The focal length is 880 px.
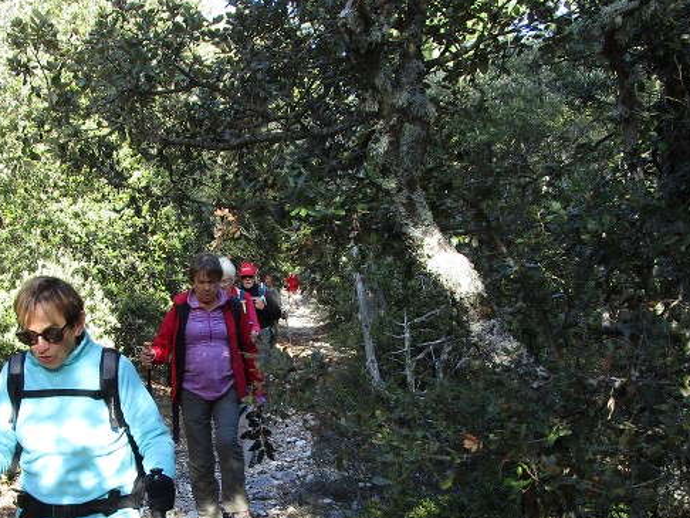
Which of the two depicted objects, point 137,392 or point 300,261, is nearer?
point 137,392

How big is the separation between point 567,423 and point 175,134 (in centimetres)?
286

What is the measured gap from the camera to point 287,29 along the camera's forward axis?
5190 mm

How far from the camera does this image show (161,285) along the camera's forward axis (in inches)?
512

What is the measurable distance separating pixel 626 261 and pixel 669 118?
1075 mm

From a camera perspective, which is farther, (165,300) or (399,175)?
(165,300)

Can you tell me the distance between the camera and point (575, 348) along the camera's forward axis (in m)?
4.23

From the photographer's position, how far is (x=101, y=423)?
11.9ft

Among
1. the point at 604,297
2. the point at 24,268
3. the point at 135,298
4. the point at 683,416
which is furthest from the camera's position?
the point at 135,298

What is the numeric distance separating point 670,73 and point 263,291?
3.58 metres

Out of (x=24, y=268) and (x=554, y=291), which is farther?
(x=24, y=268)

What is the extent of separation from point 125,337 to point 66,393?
29.4ft

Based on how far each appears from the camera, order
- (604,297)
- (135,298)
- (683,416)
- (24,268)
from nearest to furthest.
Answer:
(683,416) < (604,297) < (24,268) < (135,298)

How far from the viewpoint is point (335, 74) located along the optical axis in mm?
5383

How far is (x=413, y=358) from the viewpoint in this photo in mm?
5113

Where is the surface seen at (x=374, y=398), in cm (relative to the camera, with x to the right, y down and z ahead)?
(14, 70, 448)

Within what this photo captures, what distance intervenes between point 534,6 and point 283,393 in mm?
2574

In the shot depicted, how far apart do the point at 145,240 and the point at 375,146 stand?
8.22 meters

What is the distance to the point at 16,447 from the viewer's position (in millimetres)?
3717

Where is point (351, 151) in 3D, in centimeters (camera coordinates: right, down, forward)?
(2, -62, 536)

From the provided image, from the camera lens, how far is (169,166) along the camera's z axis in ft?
18.1

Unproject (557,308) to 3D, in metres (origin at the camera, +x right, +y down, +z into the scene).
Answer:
(1.06, 0.27, 4.77)

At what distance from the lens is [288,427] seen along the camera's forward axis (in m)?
11.9
